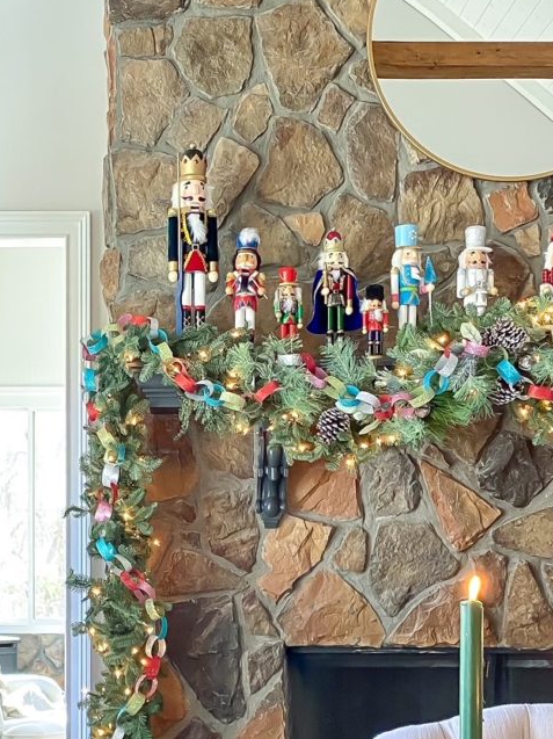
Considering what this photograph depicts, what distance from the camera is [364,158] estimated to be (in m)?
3.84

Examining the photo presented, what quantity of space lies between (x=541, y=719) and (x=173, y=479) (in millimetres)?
2062

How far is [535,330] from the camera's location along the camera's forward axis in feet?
11.5

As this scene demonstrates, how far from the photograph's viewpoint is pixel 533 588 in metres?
3.74

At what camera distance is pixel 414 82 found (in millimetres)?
3881

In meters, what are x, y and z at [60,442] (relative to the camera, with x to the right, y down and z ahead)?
(-1.28, 0.43, 7.57)

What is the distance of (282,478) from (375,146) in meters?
0.98

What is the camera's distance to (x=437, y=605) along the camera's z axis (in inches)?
146

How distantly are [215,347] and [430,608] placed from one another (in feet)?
3.21

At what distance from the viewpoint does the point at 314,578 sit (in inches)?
146

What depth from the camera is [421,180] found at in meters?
3.83

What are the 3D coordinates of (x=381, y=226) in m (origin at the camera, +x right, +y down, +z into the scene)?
(0.29, -0.39, 3.80)

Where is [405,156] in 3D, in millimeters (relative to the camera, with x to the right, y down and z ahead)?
(356, -592, 3843)

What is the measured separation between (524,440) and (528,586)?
42cm

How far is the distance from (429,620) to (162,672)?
0.78m

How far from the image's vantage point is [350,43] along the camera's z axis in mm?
3891

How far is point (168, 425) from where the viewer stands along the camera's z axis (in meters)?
3.71

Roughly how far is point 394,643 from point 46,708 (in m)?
2.51
